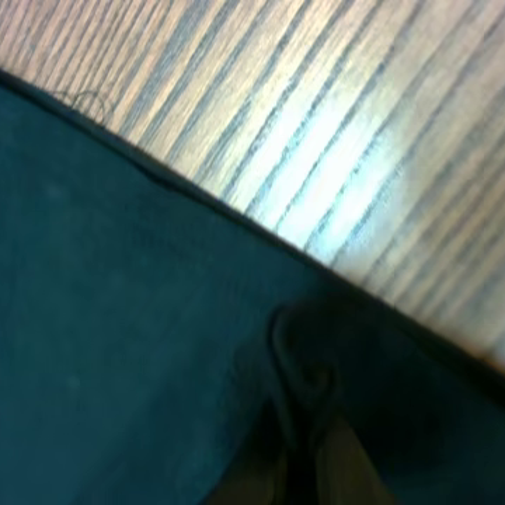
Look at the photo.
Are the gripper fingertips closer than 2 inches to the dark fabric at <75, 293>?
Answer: no
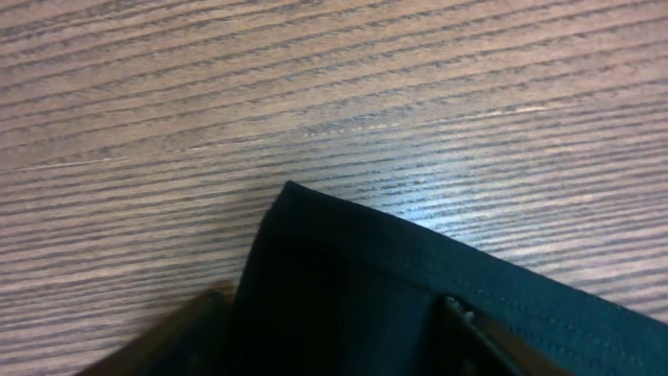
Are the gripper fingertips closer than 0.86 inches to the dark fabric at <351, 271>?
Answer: yes
